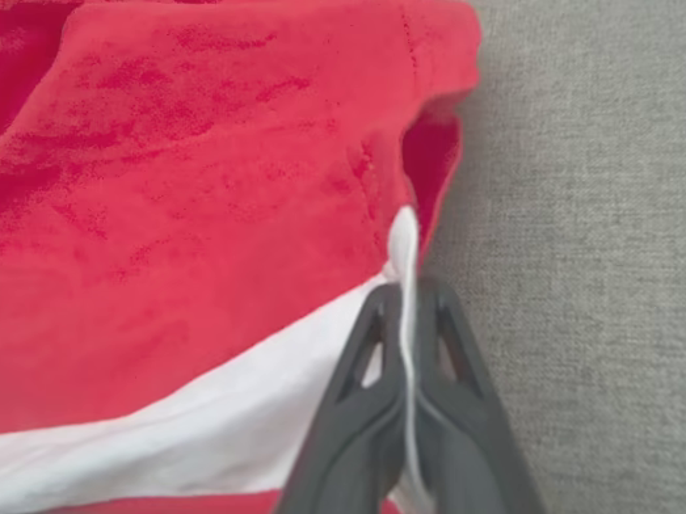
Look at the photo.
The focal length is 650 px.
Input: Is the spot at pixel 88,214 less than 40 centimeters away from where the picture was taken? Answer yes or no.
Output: Yes.
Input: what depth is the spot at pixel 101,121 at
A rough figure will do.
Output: 18 centimeters.
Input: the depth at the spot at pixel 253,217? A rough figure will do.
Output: 16 centimeters.
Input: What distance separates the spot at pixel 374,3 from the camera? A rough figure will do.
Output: 16 centimeters.
